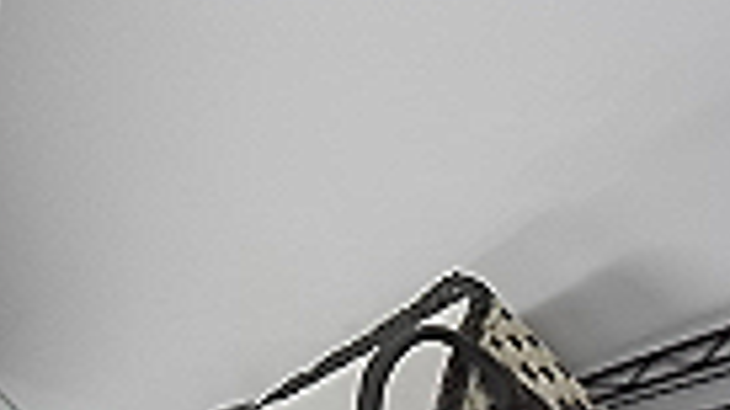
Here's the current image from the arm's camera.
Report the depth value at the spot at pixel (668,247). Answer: 340 mm
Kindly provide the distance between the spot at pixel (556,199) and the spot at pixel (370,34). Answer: 185 mm
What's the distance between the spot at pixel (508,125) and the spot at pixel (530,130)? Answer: 15 mm
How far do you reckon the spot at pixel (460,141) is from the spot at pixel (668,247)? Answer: 162 mm
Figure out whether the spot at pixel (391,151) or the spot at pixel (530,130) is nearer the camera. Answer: The spot at pixel (530,130)
